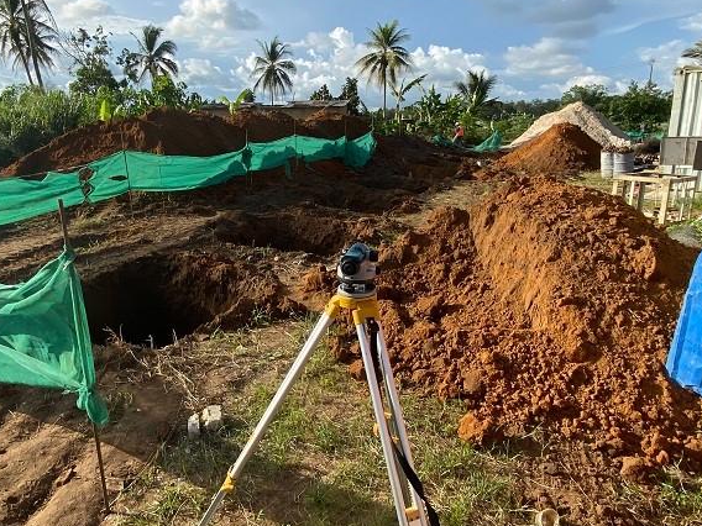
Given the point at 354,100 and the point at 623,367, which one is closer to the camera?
the point at 623,367

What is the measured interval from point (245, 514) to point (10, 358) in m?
1.64

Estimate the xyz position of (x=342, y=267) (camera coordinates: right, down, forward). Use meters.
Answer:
(-0.04, 0.01, 1.81)

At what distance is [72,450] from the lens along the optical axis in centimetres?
303

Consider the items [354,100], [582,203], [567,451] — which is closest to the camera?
[567,451]

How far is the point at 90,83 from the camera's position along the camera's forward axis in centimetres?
2545

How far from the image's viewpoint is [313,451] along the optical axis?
3.18 meters

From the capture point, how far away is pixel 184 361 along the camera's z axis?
4.01 m

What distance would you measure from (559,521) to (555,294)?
180 centimetres

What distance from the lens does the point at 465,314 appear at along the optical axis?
456 cm

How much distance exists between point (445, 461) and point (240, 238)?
209 inches

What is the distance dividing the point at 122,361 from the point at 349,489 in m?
2.07

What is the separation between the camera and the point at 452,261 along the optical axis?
5507 mm

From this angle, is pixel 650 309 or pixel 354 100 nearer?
pixel 650 309

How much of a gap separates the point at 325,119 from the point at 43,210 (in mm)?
15632

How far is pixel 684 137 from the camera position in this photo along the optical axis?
927 cm

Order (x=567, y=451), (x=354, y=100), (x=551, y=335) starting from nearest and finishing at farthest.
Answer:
(x=567, y=451), (x=551, y=335), (x=354, y=100)

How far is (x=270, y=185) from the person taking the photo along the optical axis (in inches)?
457

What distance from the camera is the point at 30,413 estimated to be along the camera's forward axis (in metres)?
3.32

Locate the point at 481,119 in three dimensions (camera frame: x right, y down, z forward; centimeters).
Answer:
(845, -967, 3591)

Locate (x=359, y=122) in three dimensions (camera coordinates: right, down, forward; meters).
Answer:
(0.25, -6.10, 22.72)

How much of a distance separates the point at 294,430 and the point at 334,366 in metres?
0.86

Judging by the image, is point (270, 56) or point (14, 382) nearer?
point (14, 382)
